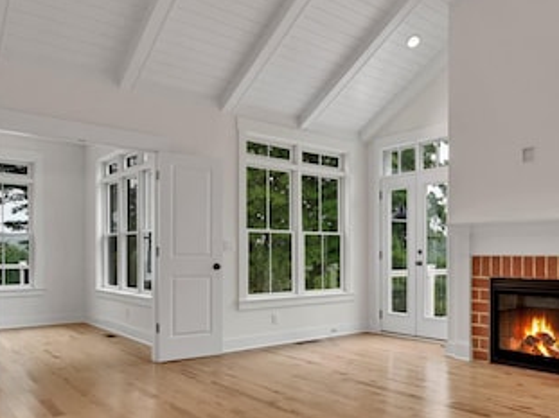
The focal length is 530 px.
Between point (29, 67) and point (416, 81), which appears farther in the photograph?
point (416, 81)

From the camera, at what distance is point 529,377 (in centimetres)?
417

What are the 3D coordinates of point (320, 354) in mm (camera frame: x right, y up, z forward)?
(456, -1575, 5676)

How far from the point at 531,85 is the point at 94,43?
3.96 metres

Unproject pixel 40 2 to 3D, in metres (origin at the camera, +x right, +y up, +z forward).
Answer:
(-1.81, 1.61, 4.94)

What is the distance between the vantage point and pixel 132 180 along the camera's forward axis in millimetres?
8041

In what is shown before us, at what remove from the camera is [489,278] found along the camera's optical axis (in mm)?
4877

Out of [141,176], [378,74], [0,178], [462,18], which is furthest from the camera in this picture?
[0,178]

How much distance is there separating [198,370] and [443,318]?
9.49 feet

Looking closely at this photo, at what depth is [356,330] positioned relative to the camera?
23.2ft

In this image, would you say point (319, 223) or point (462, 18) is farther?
point (319, 223)

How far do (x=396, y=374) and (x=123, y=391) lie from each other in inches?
88.7

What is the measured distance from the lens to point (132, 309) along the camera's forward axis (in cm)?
765

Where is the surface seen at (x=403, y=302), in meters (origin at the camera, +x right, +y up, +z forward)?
(1.62, -1.22, 6.73)

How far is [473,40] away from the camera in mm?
5206

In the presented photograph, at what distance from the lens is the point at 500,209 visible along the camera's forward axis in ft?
15.7

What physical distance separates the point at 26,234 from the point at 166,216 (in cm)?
448

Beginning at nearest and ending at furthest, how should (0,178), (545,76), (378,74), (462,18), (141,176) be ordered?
(545,76) < (462,18) < (378,74) < (141,176) < (0,178)

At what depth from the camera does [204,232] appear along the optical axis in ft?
19.8

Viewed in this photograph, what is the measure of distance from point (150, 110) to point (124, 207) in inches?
104

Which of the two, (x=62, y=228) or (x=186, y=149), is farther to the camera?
(x=62, y=228)

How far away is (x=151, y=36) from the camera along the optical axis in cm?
525

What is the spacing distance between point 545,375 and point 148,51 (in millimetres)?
4646
